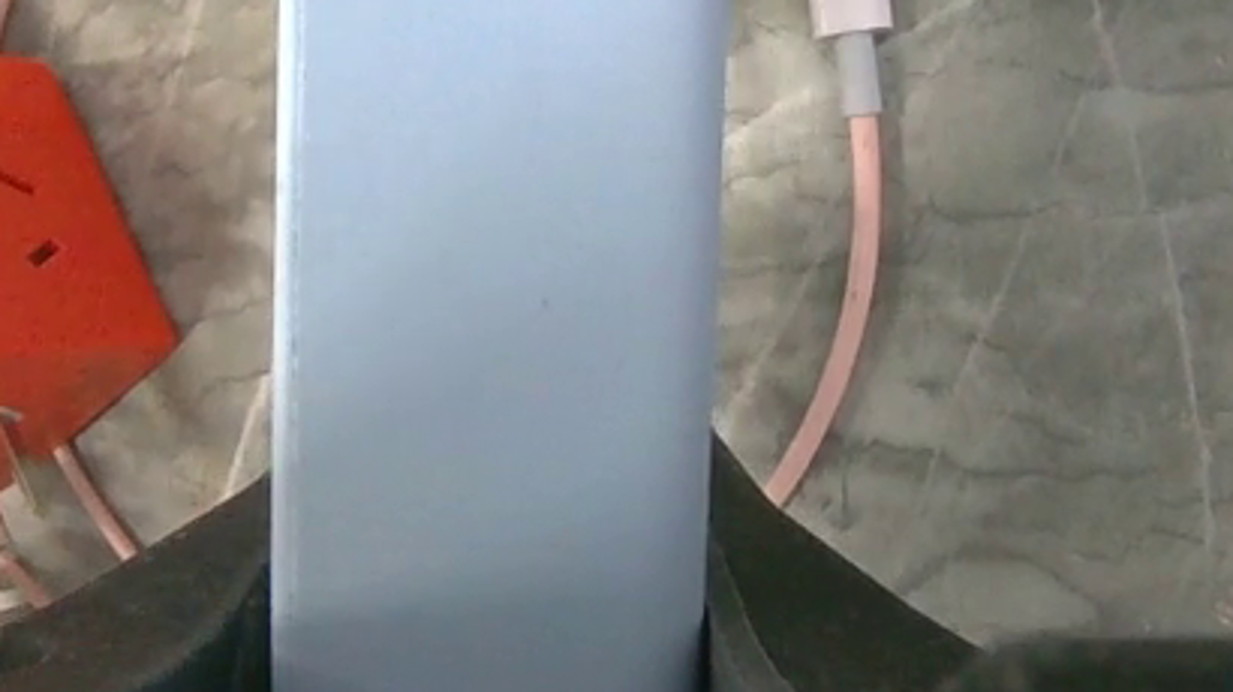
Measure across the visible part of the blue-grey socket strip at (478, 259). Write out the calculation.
Actual size ≈ 2.6 cm
Endpoints: (278, 253), (713, 267)
Apparent size = √((713 − 278)² + (267 − 253)²) = 435 px
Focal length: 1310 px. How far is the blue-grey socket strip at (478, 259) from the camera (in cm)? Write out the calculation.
Depth = focal length × actual size / apparent size = 1310 × 2.6 / 435 = 7.8 cm
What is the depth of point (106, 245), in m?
0.219
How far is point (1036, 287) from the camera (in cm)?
14.5
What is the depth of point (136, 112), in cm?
22.7
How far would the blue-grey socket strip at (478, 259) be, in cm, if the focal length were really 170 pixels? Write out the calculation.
Depth = focal length × actual size / apparent size = 170 × 2.6 / 435 = 1.0 cm
